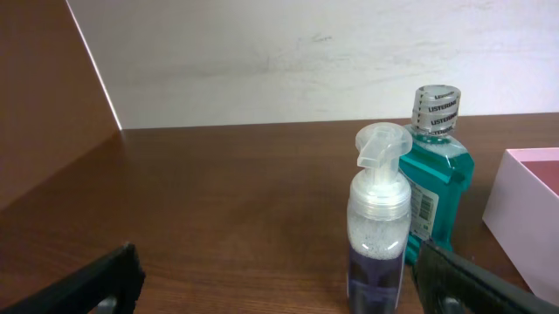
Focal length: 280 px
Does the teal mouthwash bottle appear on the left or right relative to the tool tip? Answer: Should be right.
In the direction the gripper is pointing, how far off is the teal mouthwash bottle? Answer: Roughly 0.13 m.
